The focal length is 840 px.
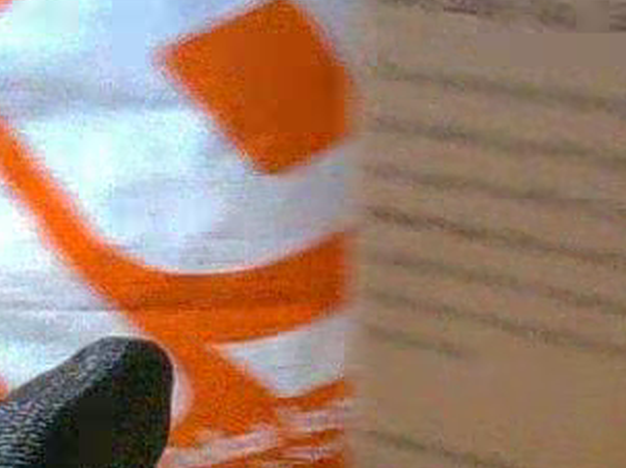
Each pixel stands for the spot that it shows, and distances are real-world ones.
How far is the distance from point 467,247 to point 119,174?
0.135 m

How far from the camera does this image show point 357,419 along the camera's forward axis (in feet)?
0.968

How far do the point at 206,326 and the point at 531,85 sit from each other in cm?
17.7

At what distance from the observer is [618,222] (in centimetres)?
21.8

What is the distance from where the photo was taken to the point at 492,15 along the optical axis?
209 mm

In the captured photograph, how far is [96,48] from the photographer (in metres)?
0.288

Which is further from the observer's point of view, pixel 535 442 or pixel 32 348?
pixel 32 348

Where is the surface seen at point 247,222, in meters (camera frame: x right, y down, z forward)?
(-0.024, -0.004, 0.315)

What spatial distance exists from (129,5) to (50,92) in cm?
4.4

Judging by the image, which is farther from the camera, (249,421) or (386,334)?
(249,421)

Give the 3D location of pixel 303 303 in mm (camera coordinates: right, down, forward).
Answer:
(-3, 28, 336)

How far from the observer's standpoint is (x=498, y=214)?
0.232 metres

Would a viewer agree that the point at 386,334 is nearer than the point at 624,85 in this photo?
No

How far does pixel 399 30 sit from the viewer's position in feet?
0.725

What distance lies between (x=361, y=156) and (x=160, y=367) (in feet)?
0.490

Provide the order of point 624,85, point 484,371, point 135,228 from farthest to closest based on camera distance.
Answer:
1. point 135,228
2. point 484,371
3. point 624,85

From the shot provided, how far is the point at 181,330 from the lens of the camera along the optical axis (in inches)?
13.41

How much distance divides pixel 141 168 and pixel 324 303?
8.8 cm

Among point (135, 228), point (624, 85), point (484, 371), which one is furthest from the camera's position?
point (135, 228)

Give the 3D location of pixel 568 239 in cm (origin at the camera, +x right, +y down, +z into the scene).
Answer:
(7.0, 0.1, 22.6)

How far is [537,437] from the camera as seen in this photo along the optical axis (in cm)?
26.4

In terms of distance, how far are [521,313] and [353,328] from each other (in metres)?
0.058

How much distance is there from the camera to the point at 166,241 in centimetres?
32.0
